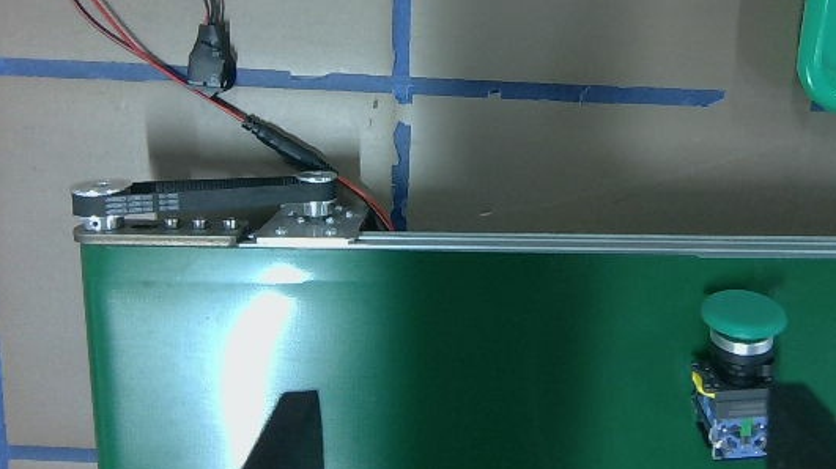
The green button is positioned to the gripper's right.
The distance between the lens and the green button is 35.0 centimetres.
